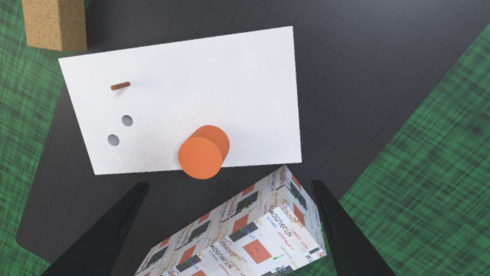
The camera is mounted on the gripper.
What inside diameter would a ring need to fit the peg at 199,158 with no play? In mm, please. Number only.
34

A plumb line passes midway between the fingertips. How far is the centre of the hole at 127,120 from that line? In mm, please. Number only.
108

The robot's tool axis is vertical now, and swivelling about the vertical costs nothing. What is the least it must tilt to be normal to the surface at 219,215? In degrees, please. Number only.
90

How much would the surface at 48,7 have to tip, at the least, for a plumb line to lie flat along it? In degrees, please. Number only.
90

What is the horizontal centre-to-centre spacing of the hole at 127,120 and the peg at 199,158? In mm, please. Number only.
75

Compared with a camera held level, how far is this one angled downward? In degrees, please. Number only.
70

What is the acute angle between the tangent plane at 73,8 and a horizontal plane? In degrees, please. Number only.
90

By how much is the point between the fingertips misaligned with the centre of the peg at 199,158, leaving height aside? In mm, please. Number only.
40

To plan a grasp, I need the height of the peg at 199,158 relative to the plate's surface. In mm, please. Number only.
32

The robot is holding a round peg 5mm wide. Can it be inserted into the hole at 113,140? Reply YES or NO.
YES.

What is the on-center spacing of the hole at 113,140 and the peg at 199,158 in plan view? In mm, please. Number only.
88

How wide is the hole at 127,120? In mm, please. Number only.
11

